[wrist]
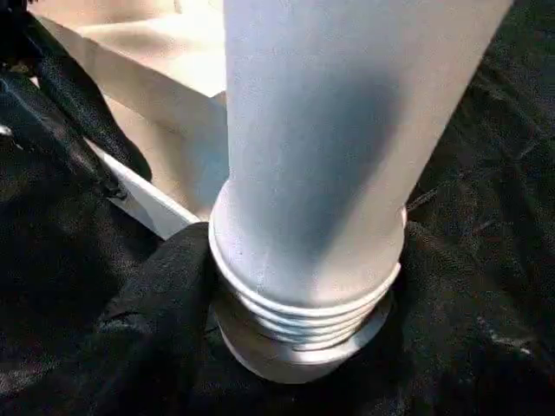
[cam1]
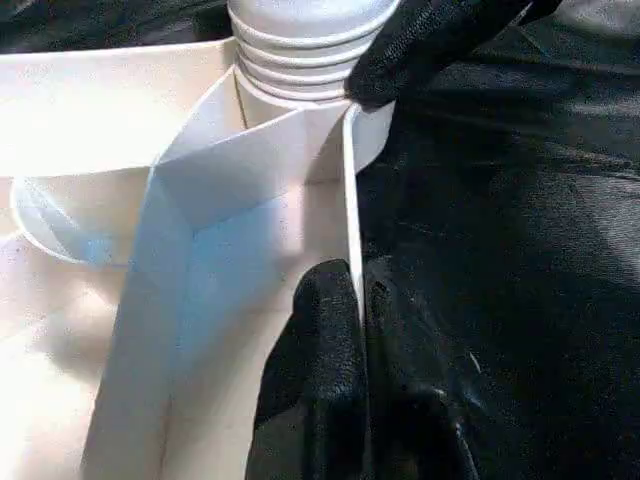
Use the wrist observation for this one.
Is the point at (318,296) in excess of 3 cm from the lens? yep
